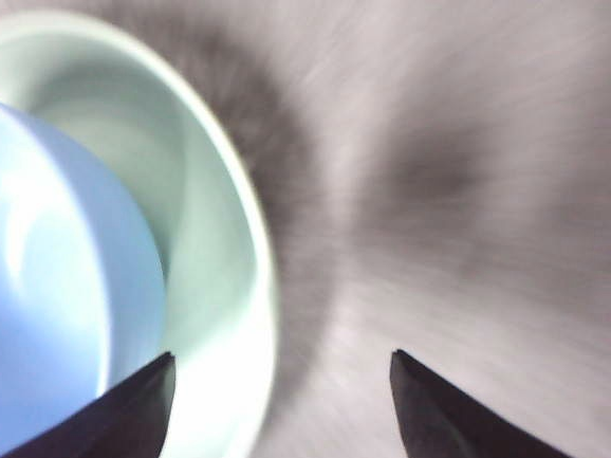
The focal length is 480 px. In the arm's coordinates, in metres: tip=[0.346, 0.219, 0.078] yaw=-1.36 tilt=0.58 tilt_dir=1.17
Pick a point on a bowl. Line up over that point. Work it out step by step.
Bowl: at (20, 287)
Where the gripper would land: (346, 333)
Gap right in the image ≈ -0.136 m
Gap up in the image ≈ 0.010 m
Image right, in the arm's axes = (cos(yaw), sin(yaw)) = (cos(-1.36), sin(-1.36)) = (0.209, -0.978)
Image up, in the arm's axes = (-sin(yaw), cos(yaw)) = (0.978, 0.209)
Move = gap right * image right + gap up * image up = -0.136 * (0.209, -0.978) + 0.010 * (0.978, 0.209) = (-0.019, 0.135) m
Target = tip + move = (0.346, 0.219) + (-0.019, 0.135) = (0.327, 0.354) m
Length of the move = sqrt((-0.019)^2 + 0.135^2) = 0.136 m
Already lined up (within 0.02 m)? 0.136 >= 0.02, so no
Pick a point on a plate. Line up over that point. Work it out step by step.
Plate: at (221, 266)
Where the gripper would land: (346, 333)
Gap right in the image ≈ -0.041 m
Gap up in the image ≈ 0.022 m
Image right, in the arm's axes = (cos(yaw), sin(yaw)) = (cos(-1.36), sin(-1.36)) = (0.209, -0.978)
Image up, in the arm's axes = (-sin(yaw), cos(yaw)) = (0.978, 0.209)
Move = gap right * image right + gap up * image up = -0.041 * (0.209, -0.978) + 0.022 * (0.978, 0.209) = (0.013, 0.045) m
Target = tip + move = (0.346, 0.219) + (0.013, 0.045) = (0.359, 0.264) m
Length of the move = sqrt(0.013^2 + 0.045^2) = 0.047 m
Already lined up (within 0.02 m)? 0.047 >= 0.02, so no
